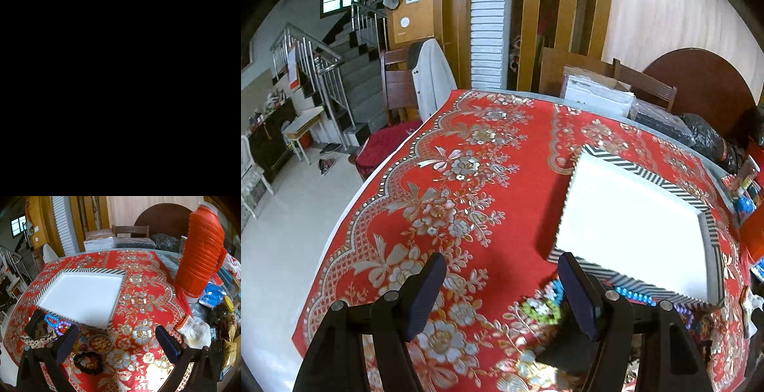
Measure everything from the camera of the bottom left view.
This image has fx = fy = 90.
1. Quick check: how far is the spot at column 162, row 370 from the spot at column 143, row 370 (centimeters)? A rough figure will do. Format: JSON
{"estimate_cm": 5}
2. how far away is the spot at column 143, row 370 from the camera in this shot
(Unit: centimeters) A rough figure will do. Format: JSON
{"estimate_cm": 15}
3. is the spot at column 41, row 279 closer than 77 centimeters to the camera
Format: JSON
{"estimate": true}
